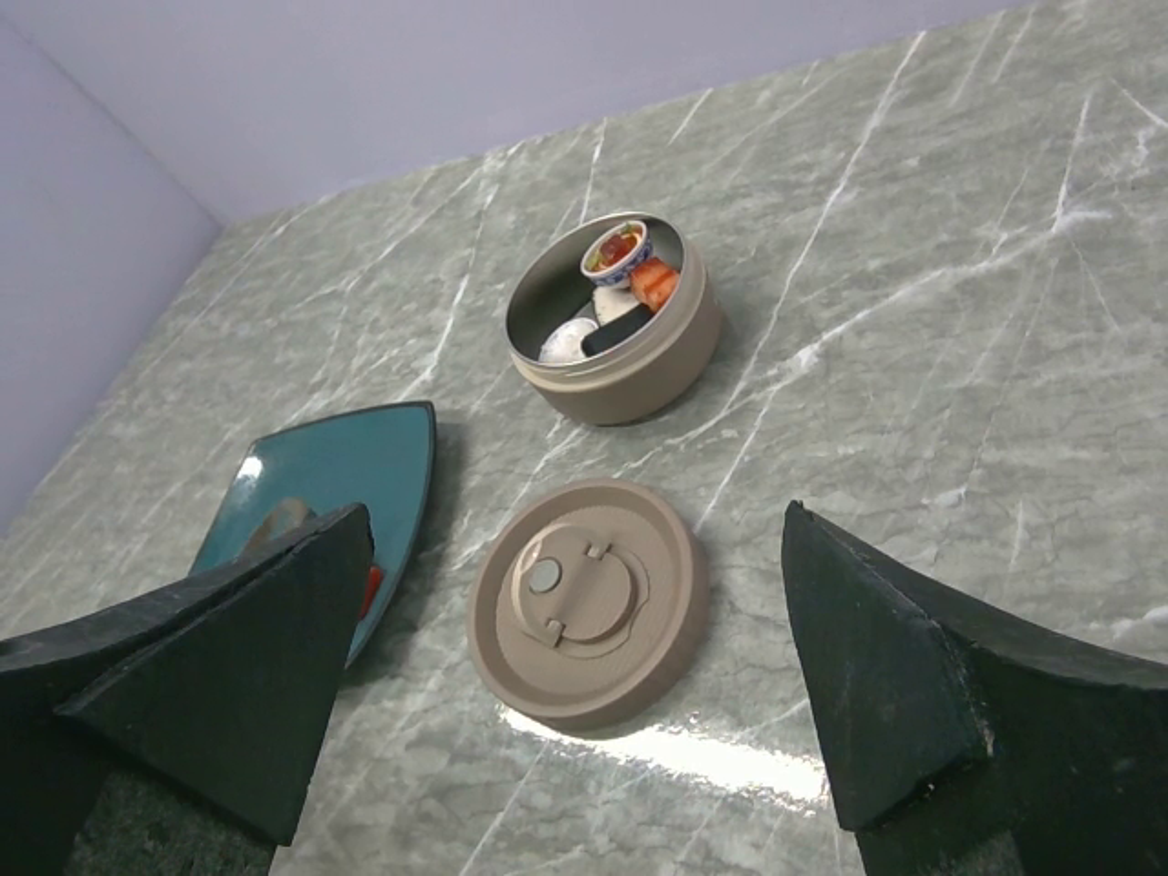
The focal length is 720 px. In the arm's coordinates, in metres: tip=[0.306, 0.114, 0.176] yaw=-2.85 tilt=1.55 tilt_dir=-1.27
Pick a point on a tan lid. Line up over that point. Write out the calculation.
Tan lid: at (590, 597)
Where the gripper would land: (793, 736)
Gap right in the image ≈ -0.076 m
Gap up in the image ≈ 0.064 m
Image right, in the arm's axes = (cos(yaw), sin(yaw)) = (cos(-2.85), sin(-2.85)) = (-0.958, -0.287)
Image up, in the arm's axes = (-sin(yaw), cos(yaw)) = (0.287, -0.958)
Move = gap right · image right + gap up · image up = -0.076 · (-0.958, -0.287) + 0.064 · (0.287, -0.958) = (0.091, -0.040) m
New position = tip + move = (0.306, 0.114) + (0.091, -0.040) = (0.397, 0.074) m
Length of the move = √(0.091² + (-0.040)²) = 0.099 m
Lined up before moving (within 0.02 m)? 0.099 ≥ 0.02, so no
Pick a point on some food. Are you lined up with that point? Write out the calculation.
Food: at (654, 281)
Where the gripper would land: (793, 736)
Gap right in the image ≈ -0.023 m
Gap up in the image ≈ 0.214 m
Image right, in the arm's axes = (cos(yaw), sin(yaw)) = (cos(-2.85), sin(-2.85)) = (-0.958, -0.287)
Image up, in the arm's axes = (-sin(yaw), cos(yaw)) = (0.287, -0.958)
Move = gap right · image right + gap up · image up = -0.023 · (-0.958, -0.287) + 0.214 · (0.287, -0.958) = (0.083, -0.198) m
New position = tip + move = (0.306, 0.114) + (0.083, -0.198) = (0.389, -0.084) m
Length of the move = √(0.083² + (-0.198)²) = 0.215 m
Lined up (within 0.02 m)? 0.215 ≥ 0.02, so no
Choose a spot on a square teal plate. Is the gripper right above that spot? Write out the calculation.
Square teal plate: at (371, 457)
Where the gripper would land: (793, 736)
Gap right in the image ≈ -0.229 m
Gap up in the image ≈ 0.189 m
Image right, in the arm's axes = (cos(yaw), sin(yaw)) = (cos(-2.85), sin(-2.85)) = (-0.958, -0.287)
Image up, in the arm's axes = (-sin(yaw), cos(yaw)) = (0.287, -0.958)
Move = gap right · image right + gap up · image up = -0.229 · (-0.958, -0.287) + 0.189 · (0.287, -0.958) = (0.274, -0.115) m
New position = tip + move = (0.306, 0.114) + (0.274, -0.115) = (0.580, -0.001) m
Length of the move = √(0.274² + (-0.115)²) = 0.297 m
Lined up (within 0.02 m)? 0.297 ≥ 0.02, so no
